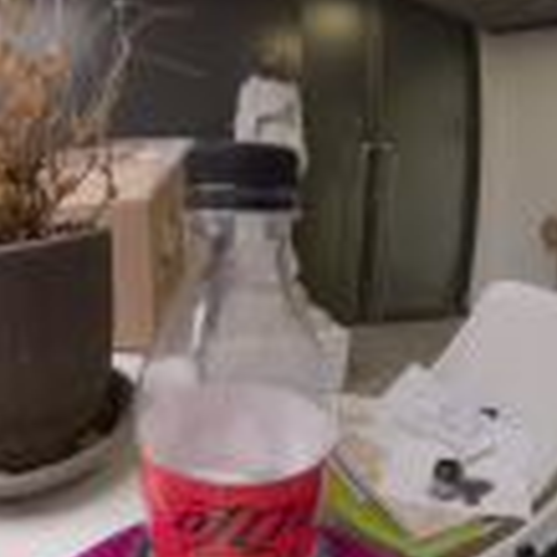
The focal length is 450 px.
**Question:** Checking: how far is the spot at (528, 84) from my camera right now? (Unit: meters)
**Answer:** 2.881

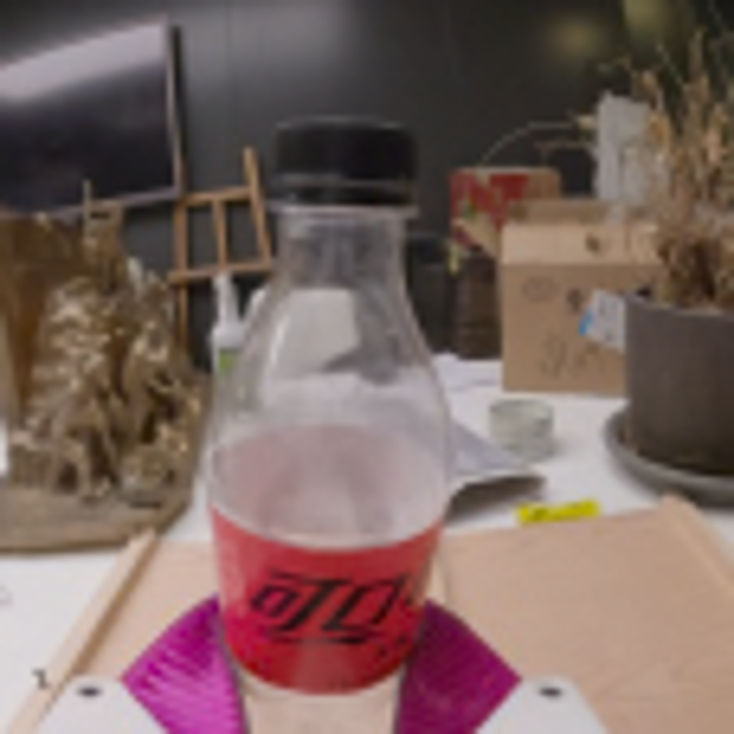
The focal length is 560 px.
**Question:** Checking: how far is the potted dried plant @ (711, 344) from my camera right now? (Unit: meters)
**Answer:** 0.474

